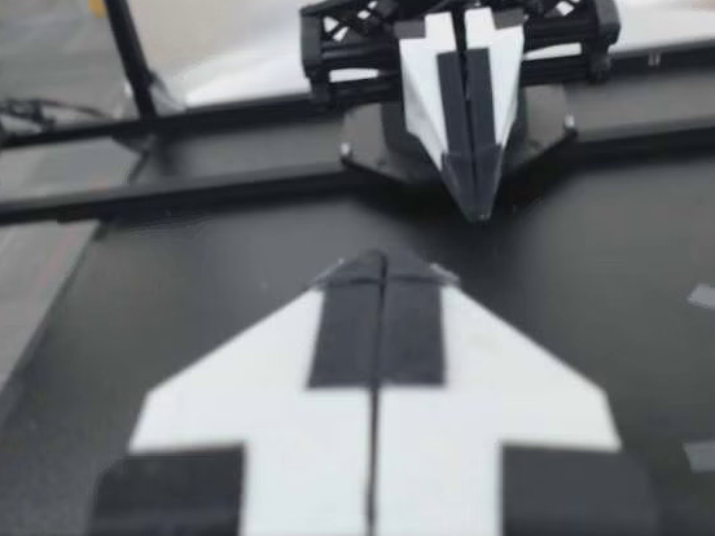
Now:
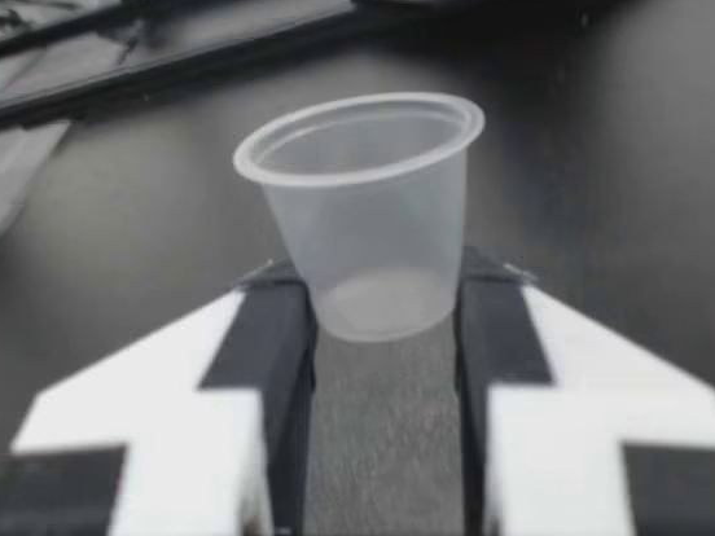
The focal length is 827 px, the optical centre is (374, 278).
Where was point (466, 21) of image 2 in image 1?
[428, 193]
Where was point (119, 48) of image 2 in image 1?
[135, 157]
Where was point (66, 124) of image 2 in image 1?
[96, 224]
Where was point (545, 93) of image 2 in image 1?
[483, 266]
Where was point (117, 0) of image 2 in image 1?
[136, 116]
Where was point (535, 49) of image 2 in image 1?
[477, 227]
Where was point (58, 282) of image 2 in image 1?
[116, 368]
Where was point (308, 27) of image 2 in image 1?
[306, 177]
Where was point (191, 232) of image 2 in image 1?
[220, 340]
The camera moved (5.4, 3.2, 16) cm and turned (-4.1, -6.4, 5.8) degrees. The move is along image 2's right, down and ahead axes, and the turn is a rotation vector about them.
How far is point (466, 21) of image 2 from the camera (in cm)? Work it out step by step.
In image 1: (428, 193)
Lens distortion: small
Corrected for the turn = (428, 193) rotated by (4.1, 6.4, -5.8) degrees = (511, 121)
Disparity in y = 121 - 21 = 100 px
Pixels from centre = 121 - 278 = -157 px
Depth = (focal length × move down - pixels from centre × move ahead) / disparity = (827 × 3.2 - (-157) × 16) / 100 = (2646.4 - (-2512)) / 100 = 5158.4 / 100 = 51.6 cm
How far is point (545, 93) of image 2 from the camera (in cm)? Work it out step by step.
In image 1: (483, 266)
Lens distortion: small
Corrected for the turn = (483, 266) rotated by (4.1, 6.4, -5.8) degrees = (574, 190)
Disparity in y = 190 - 93 = 97 px
Pixels from centre = 190 - 278 = -88 px
Depth = (focal length × move down - pixels from centre × move ahead) / disparity = (827 × 3.2 - (-88) × 16) / 97 = (2646.4 - (-1408)) / 97 = 4054.4 / 97 = 41.8 cm
